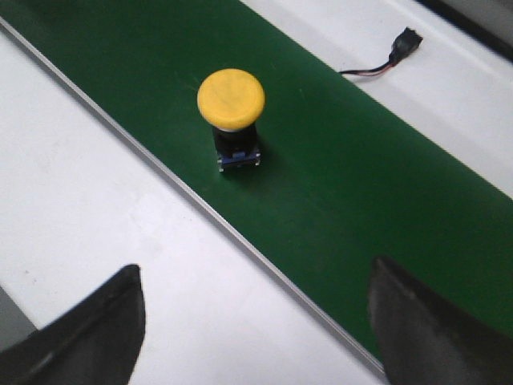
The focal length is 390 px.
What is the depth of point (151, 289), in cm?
32.1
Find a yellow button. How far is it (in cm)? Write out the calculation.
Pixel: (230, 95)
Edge pixels: (197, 99), (264, 99)
Apparent size = 264 − 197 = 67 px
Real size ≈ 3.6 cm
Depth = focal length × real size / apparent size = 390 × 3.6 / 67 = 21.0 cm
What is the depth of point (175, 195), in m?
0.348
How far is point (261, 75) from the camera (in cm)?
30.7
